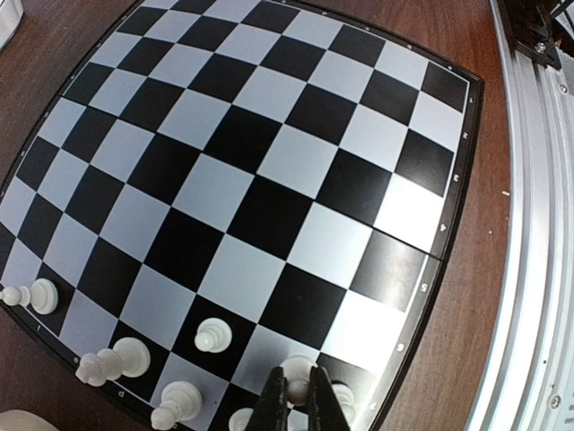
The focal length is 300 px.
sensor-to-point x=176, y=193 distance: 14.3 centimetres
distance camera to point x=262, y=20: 17.2 centimetres
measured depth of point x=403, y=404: 13.9 centimetres
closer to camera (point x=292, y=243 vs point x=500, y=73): point x=292, y=243
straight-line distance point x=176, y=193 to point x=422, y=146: 13.4 centimetres
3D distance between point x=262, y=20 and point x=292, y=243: 15.2 centimetres
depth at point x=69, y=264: 13.2 centimetres
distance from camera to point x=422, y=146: 15.5 centimetres
